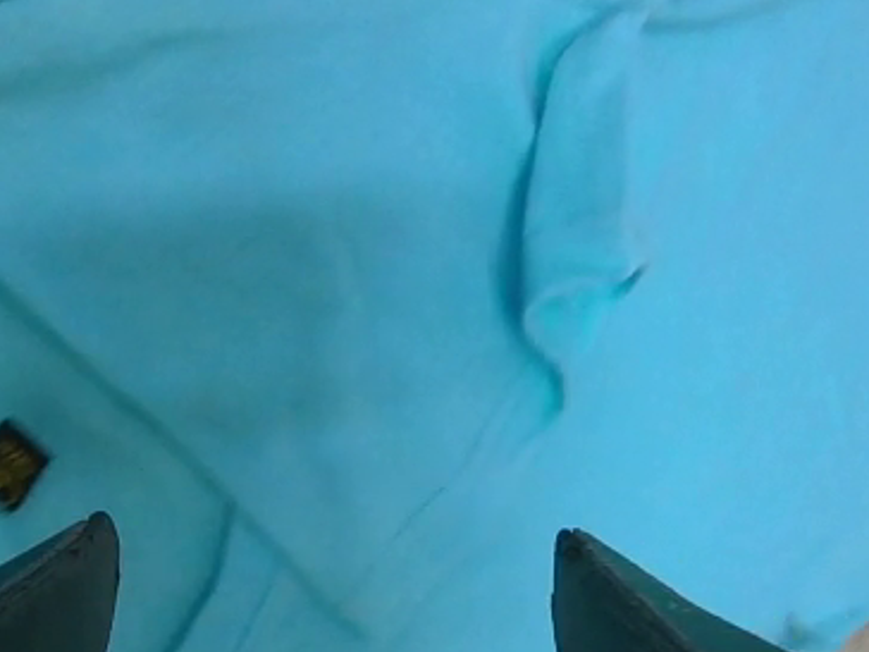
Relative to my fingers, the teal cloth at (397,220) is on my right.
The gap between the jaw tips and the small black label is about 0.101 meters.
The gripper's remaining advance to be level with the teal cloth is 0.120 meters.
